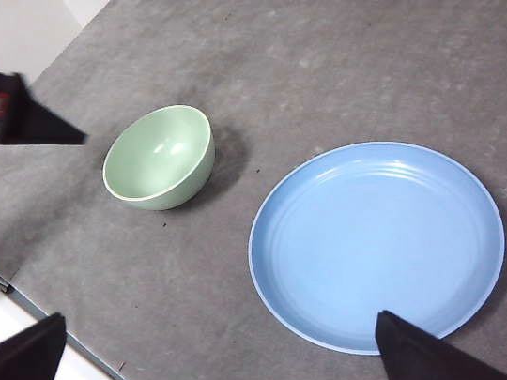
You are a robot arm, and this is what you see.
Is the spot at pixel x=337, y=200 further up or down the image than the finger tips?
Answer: up
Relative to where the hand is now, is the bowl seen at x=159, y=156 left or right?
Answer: left
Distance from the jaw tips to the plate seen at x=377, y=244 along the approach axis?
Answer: approximately 233 mm
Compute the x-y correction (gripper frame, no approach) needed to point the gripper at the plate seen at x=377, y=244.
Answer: right: 136 mm, down: 78 mm
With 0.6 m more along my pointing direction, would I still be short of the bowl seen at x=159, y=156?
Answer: nope
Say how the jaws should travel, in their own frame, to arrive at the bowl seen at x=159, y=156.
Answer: left: 78 mm, down: 42 mm, forward: 427 mm
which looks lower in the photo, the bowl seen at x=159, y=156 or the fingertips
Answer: the fingertips
